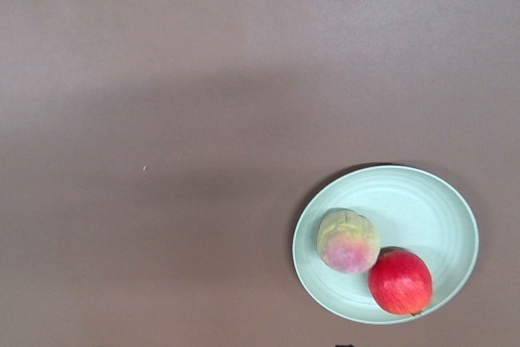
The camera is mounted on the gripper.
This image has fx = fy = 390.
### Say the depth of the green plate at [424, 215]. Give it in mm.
484 millimetres

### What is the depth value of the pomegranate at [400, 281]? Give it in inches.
18.1 inches

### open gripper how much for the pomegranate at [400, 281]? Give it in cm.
7.4 centimetres

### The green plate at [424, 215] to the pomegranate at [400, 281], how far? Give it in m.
0.091 metres

